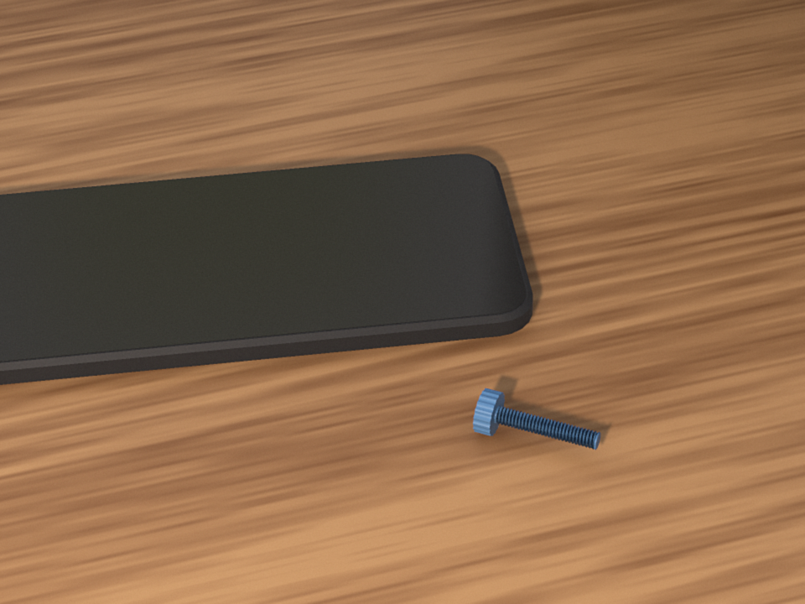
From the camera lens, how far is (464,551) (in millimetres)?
527

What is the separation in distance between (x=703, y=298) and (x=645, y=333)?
23mm

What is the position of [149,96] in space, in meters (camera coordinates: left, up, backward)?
(0.081, 0.066, -0.676)

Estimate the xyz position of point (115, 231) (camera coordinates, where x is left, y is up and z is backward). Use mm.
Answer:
(83, 20, -611)

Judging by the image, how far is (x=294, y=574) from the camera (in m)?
0.522

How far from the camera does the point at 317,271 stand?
59.7 cm

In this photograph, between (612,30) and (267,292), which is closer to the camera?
(267,292)

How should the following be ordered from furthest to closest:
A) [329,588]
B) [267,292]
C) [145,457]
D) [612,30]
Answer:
[612,30], [267,292], [145,457], [329,588]

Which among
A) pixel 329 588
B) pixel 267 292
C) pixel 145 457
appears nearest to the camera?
pixel 329 588

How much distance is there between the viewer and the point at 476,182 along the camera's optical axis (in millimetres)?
627

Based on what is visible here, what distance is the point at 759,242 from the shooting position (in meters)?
0.617

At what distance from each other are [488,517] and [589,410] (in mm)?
48

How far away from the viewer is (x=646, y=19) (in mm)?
707

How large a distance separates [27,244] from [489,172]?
0.454 ft

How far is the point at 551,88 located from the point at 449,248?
0.319 ft

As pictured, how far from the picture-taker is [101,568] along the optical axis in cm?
52.4

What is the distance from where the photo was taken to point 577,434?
54.7 cm

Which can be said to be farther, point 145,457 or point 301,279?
point 301,279

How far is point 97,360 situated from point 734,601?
0.183m

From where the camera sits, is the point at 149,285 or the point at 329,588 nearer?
the point at 329,588

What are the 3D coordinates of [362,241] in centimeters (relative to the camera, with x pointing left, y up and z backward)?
(1.1, 1.8, -60.7)

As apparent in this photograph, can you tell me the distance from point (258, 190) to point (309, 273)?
0.138ft

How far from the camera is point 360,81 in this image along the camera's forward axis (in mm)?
681
